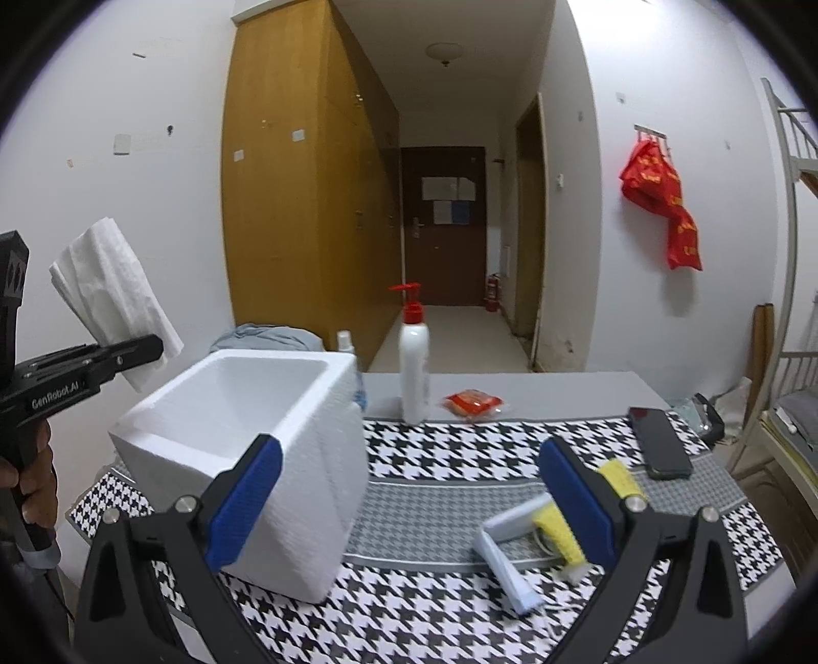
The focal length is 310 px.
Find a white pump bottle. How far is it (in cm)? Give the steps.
Location: (414, 372)
Edge pixels: (399, 355), (429, 352)
Size in pixels = sqrt((429 - 399)**2 + (355 - 352)**2) = 30 px
Physical size ~ 4.1 cm
Distance = focal length * physical size / size in pixels = 310 * 4.1 / 30 = 42.4 cm
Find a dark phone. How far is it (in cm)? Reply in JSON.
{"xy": [659, 450], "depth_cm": 31.5}
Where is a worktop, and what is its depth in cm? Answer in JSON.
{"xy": [460, 459], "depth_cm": 37.6}
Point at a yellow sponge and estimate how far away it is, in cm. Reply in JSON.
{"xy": [554, 534], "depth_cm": 21.9}
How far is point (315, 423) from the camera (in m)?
0.201
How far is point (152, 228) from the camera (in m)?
0.905
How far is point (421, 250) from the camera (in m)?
3.771
